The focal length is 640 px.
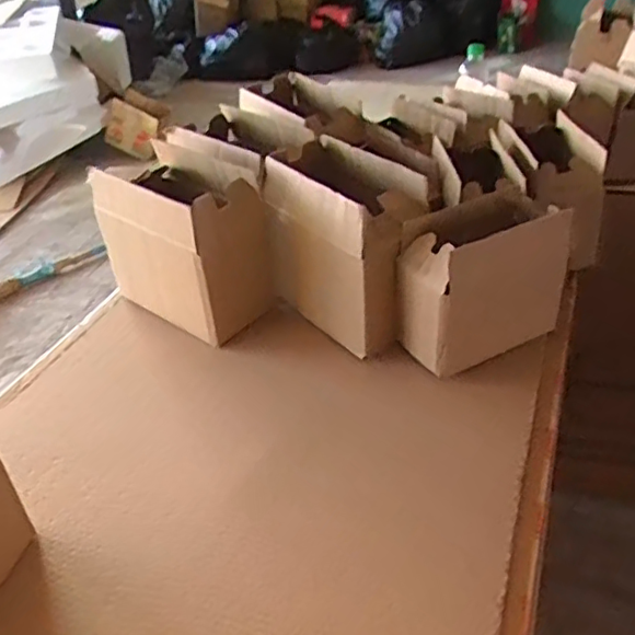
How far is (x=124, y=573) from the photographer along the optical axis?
64.7 centimetres

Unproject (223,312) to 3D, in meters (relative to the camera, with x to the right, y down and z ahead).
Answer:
(-0.130, -0.007, 0.898)

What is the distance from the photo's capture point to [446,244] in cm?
77.1

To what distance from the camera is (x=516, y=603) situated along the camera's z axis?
1.927ft

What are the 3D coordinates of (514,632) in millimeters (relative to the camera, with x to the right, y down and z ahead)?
(173, 278, 568)

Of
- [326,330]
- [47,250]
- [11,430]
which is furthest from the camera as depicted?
[47,250]

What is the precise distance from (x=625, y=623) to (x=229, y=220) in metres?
1.125

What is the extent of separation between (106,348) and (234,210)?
0.275 meters

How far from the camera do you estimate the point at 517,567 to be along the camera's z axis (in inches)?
24.11

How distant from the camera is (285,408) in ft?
2.643

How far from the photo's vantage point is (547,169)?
0.928 m

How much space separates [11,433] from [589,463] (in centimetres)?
131.6

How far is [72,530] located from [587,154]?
875 millimetres

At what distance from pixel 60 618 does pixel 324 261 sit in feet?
1.650

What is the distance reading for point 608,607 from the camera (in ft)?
4.337

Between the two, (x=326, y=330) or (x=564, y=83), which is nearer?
(x=326, y=330)

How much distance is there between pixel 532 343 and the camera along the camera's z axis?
2.934 feet

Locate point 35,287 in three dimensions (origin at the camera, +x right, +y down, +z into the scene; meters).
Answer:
(-1.151, -0.123, 2.632)

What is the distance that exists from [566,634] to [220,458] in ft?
2.841

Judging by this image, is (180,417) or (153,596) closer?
(153,596)

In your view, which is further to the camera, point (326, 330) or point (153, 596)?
point (326, 330)

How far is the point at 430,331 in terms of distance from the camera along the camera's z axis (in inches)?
32.30

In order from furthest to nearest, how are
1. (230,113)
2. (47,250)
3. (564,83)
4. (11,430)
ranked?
(47,250) → (564,83) → (230,113) → (11,430)
